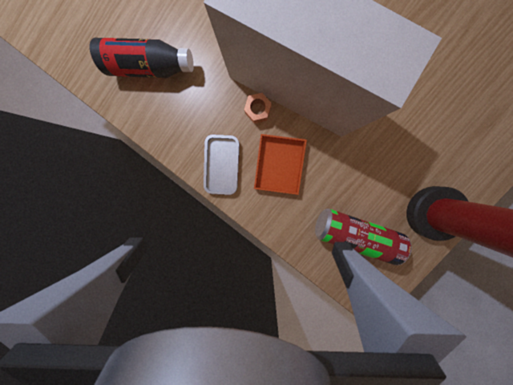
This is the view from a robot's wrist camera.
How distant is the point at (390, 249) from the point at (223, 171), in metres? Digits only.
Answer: 0.288
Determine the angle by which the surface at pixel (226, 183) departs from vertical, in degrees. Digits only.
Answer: 90
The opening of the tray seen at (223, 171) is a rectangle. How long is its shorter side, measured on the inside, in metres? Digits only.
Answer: 0.049
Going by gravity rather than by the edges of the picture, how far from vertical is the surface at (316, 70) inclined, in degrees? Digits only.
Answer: 0
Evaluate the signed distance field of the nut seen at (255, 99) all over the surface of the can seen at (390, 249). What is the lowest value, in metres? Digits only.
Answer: 0.176
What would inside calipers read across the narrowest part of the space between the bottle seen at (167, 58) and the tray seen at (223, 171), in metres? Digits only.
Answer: 0.099
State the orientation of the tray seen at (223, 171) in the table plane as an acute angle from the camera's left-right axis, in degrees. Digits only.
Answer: 87
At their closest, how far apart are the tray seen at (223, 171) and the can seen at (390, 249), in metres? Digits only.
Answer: 0.149
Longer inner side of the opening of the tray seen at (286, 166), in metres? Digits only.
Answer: 0.085
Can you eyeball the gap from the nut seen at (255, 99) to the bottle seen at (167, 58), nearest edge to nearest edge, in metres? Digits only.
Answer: 0.098
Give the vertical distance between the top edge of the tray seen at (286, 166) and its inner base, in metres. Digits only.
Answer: 0.013
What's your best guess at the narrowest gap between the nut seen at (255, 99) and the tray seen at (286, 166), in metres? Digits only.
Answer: 0.022
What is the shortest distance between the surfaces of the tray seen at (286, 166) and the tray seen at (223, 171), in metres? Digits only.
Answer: 0.029
